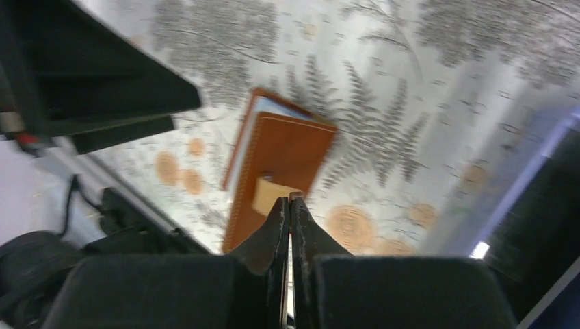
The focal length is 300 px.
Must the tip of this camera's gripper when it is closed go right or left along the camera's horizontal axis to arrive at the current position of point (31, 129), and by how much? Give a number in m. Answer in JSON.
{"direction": "left", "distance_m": 0.110}

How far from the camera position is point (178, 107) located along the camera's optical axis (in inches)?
6.67

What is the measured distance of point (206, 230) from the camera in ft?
1.051

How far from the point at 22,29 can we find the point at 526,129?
264 millimetres

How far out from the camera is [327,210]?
24.6 cm

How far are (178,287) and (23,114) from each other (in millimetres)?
138

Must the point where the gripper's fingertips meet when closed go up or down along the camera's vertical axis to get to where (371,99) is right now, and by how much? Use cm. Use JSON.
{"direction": "up", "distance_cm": 6.8}

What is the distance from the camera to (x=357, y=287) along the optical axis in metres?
0.031

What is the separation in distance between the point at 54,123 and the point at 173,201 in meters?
0.221

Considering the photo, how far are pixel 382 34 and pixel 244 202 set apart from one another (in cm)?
14.7

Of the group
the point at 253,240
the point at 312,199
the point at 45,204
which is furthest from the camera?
the point at 45,204

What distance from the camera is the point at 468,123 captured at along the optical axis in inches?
7.40

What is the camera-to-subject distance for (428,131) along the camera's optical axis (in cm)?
20.0

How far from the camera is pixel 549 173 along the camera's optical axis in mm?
161

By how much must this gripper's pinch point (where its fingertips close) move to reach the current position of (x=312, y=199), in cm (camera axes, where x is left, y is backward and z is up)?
(-1.8, -10.2, -0.8)

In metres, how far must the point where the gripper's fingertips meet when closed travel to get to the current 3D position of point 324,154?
0.089

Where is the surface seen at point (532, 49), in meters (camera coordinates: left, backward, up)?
(-0.137, -0.167, 0.067)

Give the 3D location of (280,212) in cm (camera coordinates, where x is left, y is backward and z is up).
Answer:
(0.5, -12.0, -1.8)

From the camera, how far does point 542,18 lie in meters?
0.163

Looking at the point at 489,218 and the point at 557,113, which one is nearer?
the point at 557,113

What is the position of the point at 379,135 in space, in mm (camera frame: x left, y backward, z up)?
(-64, -216, 24)

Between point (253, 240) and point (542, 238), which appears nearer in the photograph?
point (253, 240)

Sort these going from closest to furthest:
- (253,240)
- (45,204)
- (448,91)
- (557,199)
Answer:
(253,240) < (557,199) < (448,91) < (45,204)

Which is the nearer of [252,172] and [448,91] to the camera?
[252,172]

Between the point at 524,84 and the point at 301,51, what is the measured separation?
0.490 ft

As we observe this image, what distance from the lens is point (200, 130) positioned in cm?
30.0

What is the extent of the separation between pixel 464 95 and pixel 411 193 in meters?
0.073
